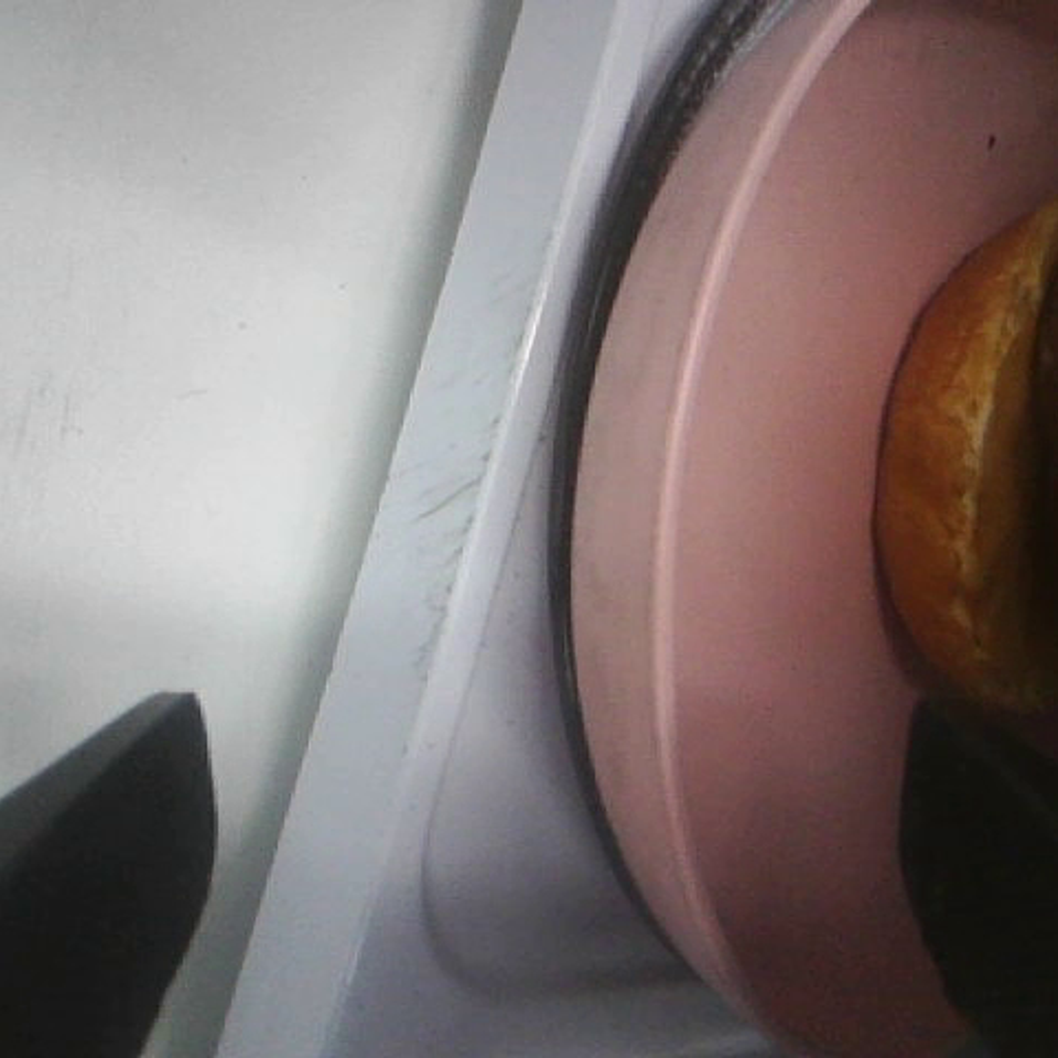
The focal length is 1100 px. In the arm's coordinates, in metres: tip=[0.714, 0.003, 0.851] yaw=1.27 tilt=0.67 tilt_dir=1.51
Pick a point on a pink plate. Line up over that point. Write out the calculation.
Pink plate: pixel (739, 554)
Going straight down, the gripper lands at: (216, 571)
Gap right in the picture ≈ 0.079 m
Gap up in the picture ≈ 0.002 m
Picture right, in the arm's axes = (cos(yaw), sin(yaw)) = (cos(1.27), sin(1.27)) = (0.296, 0.955)
Picture up, in the arm's axes = (-sin(yaw), cos(yaw)) = (-0.955, 0.296)
Move = gap right * picture right + gap up * picture up = 0.079 * (0.296, 0.955) + 0.002 * (-0.955, 0.296) = (0.021, 0.076) m
Target = tip + move = (0.714, 0.003) + (0.021, 0.076) = (0.735, 0.079) m
Distance to move = sqrt(0.021^2 + 0.076^2) = 0.079 m
Lined up already (within 0.02 m)? 0.079 >= 0.02, so no
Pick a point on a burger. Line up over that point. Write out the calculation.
Burger: pixel (1054, 439)
Going straight down, the gripper lands at: (216, 571)
Gap right in the picture ≈ 0.124 m
Gap up in the picture ≈ 0.024 m
Picture right, in the arm's axes = (cos(yaw), sin(yaw)) = (cos(1.27), sin(1.27)) = (0.296, 0.955)
Picture up, in the arm's axes = (-sin(yaw), cos(yaw)) = (-0.955, 0.296)
Move = gap right * picture right + gap up * picture up = 0.124 * (0.296, 0.955) + 0.024 * (-0.955, 0.296) = (0.014, 0.126) m
Target = tip + move = (0.714, 0.003) + (0.014, 0.126) = (0.728, 0.129) m
Distance to move = sqrt(0.014^2 + 0.126^2) = 0.127 m
Lined up already (within 0.02 m)? 0.127 >= 0.02, so no
